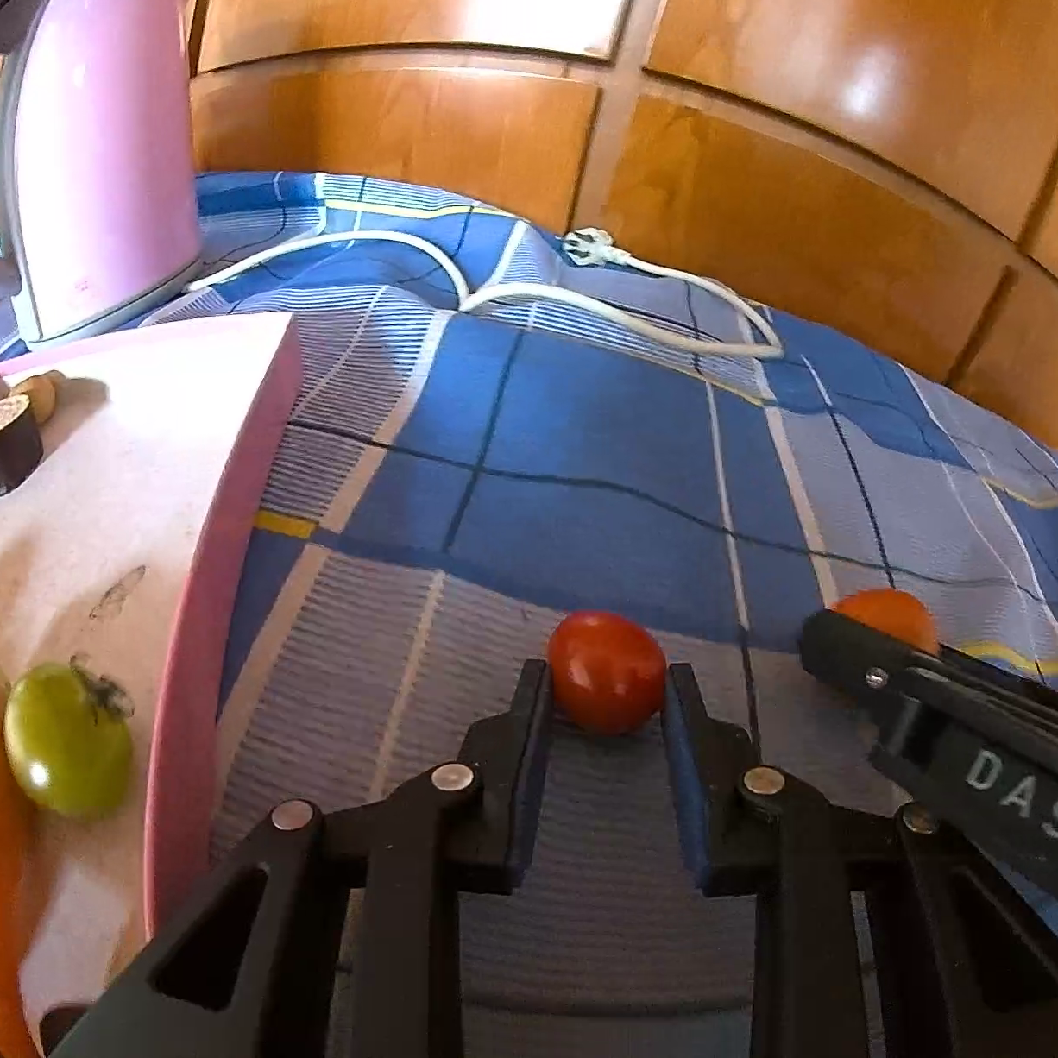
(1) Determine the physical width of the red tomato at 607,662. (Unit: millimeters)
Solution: approximately 25 millimeters
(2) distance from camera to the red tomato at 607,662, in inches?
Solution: approximately 4.4 inches
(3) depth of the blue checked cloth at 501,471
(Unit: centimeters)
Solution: approximately 18.1 centimeters
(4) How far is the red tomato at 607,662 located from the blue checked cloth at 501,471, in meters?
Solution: approximately 0.093 meters
